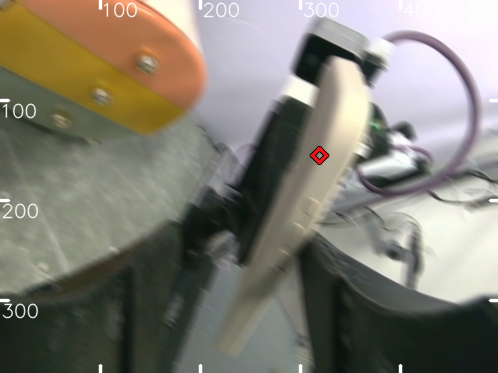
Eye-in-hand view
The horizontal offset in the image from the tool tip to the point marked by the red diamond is 27 mm right.
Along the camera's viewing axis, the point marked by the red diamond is 101 mm out.
